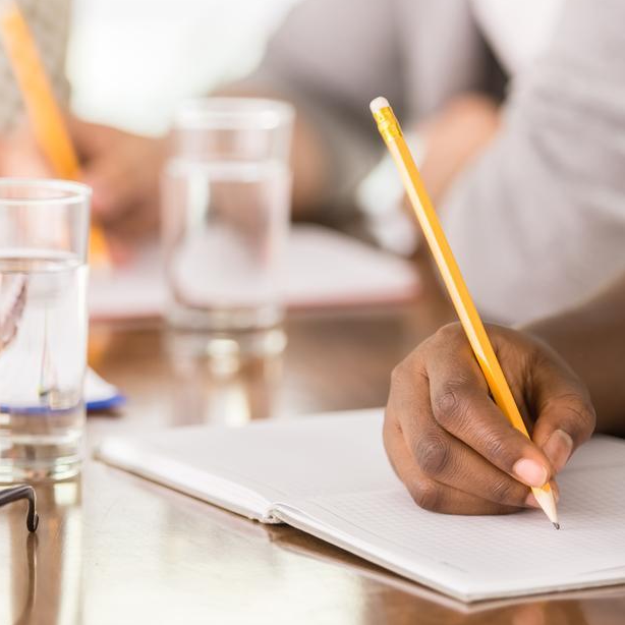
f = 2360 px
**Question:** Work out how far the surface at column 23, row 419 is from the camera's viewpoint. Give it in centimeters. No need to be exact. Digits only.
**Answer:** 92

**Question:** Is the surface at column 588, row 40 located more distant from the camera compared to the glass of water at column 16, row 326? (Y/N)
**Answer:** Y.

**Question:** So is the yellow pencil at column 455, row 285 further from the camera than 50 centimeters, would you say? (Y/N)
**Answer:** Y.

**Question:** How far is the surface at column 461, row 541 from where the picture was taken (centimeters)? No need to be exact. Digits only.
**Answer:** 82

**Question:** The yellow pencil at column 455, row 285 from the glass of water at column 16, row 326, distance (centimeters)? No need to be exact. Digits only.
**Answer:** 18

